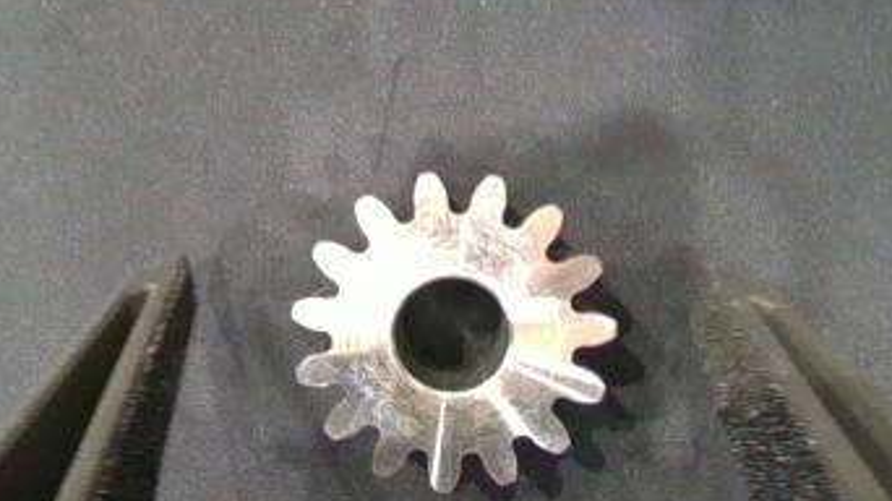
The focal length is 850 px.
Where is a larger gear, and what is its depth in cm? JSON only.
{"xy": [452, 322], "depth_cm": 13.1}
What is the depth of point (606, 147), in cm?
13.0
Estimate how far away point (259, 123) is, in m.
0.13
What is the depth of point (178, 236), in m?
0.14
